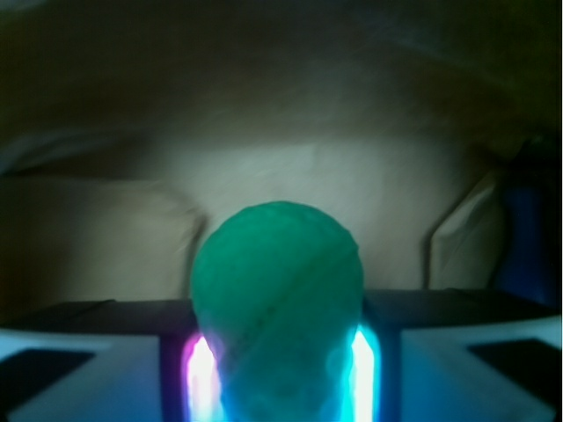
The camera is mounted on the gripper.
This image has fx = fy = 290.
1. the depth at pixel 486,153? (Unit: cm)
~12.5 cm
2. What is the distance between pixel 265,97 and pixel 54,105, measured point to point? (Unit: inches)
~3.0 in
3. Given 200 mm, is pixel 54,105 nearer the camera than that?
Yes
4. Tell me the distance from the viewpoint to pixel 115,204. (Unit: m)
~0.126 m
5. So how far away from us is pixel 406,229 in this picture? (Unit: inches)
~5.0 in
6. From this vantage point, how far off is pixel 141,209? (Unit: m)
~0.126 m
